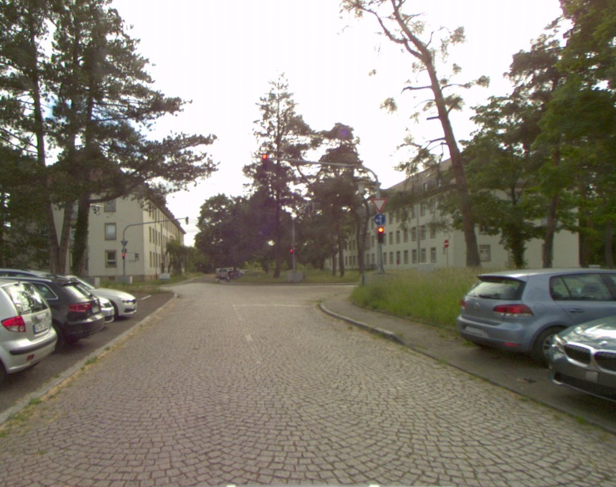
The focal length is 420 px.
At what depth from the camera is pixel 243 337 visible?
10.00 metres

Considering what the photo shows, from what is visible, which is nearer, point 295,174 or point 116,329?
point 116,329

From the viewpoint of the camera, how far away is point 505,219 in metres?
31.5

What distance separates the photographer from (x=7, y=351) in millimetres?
4696

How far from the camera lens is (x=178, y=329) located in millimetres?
11422

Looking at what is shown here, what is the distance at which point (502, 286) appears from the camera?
7.45m

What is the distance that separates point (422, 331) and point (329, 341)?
231 centimetres

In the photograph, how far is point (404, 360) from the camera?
8.10m

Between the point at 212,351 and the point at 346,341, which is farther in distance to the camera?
the point at 346,341

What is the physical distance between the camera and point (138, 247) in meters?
51.0

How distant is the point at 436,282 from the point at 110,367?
29.4ft

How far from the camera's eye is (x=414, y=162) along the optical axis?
24951 mm

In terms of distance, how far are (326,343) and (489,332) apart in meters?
3.28

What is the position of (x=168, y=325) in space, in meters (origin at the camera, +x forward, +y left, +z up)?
(12.46, 4.36, -2.52)

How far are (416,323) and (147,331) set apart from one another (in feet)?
23.8

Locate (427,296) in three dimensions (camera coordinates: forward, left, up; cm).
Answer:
(1288, -327, -154)

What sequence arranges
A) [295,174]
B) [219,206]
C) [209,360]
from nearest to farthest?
[209,360]
[295,174]
[219,206]

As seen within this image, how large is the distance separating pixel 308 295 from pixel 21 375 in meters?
20.0

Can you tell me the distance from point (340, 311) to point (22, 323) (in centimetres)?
1130

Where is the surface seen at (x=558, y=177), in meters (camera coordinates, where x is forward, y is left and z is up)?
(25.42, -12.74, 3.36)

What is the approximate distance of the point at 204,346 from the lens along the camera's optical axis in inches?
348

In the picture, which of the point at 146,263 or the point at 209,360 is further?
the point at 146,263

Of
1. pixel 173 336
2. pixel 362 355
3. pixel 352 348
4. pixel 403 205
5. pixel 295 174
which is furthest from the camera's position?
pixel 295 174
